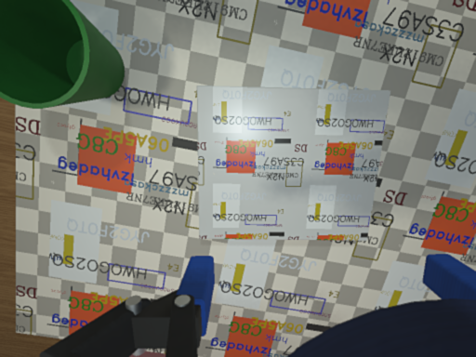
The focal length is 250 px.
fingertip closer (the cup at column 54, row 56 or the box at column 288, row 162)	the box
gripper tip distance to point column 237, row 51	18.8 cm
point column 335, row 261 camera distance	26.9 cm
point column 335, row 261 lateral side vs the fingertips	right
